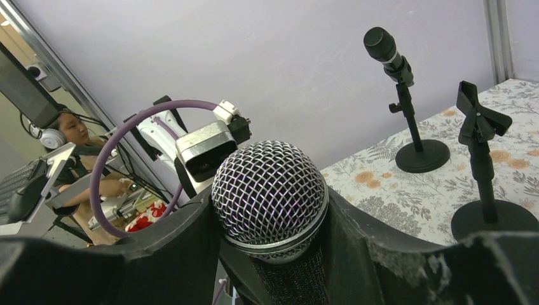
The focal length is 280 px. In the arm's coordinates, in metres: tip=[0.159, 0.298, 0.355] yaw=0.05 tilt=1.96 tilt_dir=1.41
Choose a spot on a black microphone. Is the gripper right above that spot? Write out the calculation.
Black microphone: at (379, 41)
Where the gripper would land: below the picture
Offset right in the picture ~ 0.180 m
Offset up in the picture ~ 0.351 m
Picture right, in the arm's axes = (cos(yaw), sin(yaw)) = (cos(0.05), sin(0.05)) = (0.999, 0.050)
Picture up, in the arm's axes = (-sin(yaw), cos(yaw)) = (-0.050, 0.999)
Move = offset right * picture right + offset up * picture up = 0.180 * (0.999, 0.050) + 0.351 * (-0.050, 0.999) = (0.162, 0.360) m
Target = tip + move = (0.159, 0.298) + (0.162, 0.360) = (0.321, 0.658) m
Length of the move = sqrt(0.162**2 + 0.360**2) = 0.395 m
Lined up (within 0.02 m)? 0.395 >= 0.02, so no
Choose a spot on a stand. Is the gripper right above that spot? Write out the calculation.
Stand: at (489, 214)
Where the gripper would land: below the picture
Offset right in the picture ~ 0.211 m
Offset up in the picture ~ 0.209 m
Picture right, in the arm's axes = (cos(yaw), sin(yaw)) = (cos(0.05), sin(0.05)) = (0.999, 0.050)
Picture up, in the arm's axes = (-sin(yaw), cos(yaw)) = (-0.050, 0.999)
Move = offset right * picture right + offset up * picture up = 0.211 * (0.999, 0.050) + 0.209 * (-0.050, 0.999) = (0.200, 0.219) m
Target = tip + move = (0.159, 0.298) + (0.200, 0.219) = (0.359, 0.517) m
Length of the move = sqrt(0.200**2 + 0.219**2) = 0.297 m
Lined up (within 0.02 m)? 0.297 >= 0.02, so no
